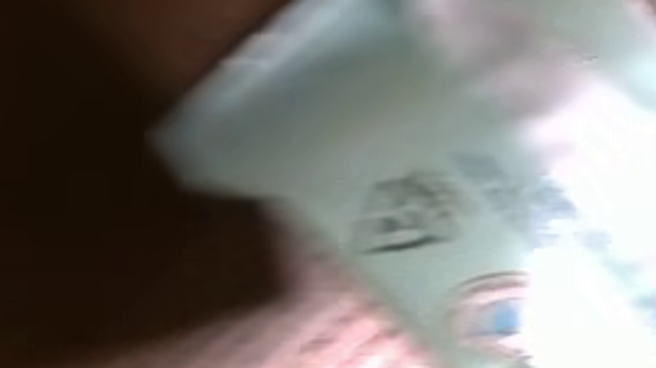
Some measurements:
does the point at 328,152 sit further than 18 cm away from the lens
no

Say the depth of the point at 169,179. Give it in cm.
10.7

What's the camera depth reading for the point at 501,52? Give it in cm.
10.2

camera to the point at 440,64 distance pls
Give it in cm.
10.4

